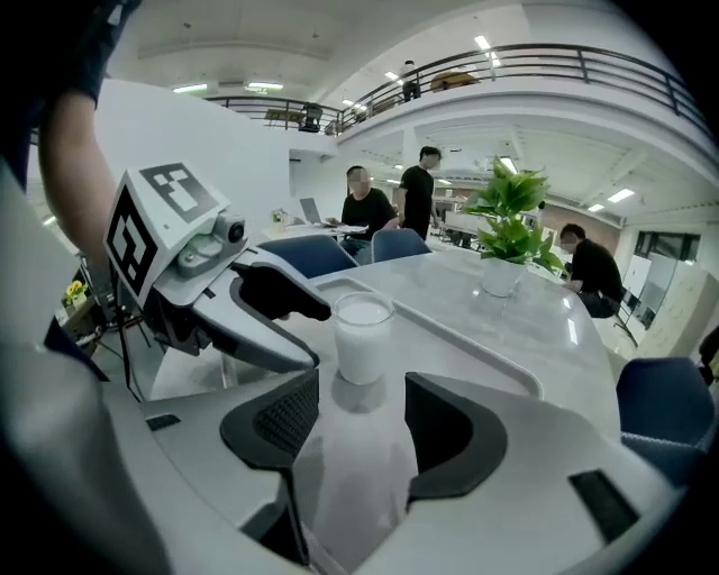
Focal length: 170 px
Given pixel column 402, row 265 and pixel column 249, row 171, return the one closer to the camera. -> Pixel column 402, row 265.
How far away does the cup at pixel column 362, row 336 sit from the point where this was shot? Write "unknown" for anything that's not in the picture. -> 14 centimeters.
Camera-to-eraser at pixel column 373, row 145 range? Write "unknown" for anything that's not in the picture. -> unknown
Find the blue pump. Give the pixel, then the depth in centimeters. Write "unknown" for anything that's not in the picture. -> unknown
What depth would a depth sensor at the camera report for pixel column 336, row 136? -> 368 centimeters.
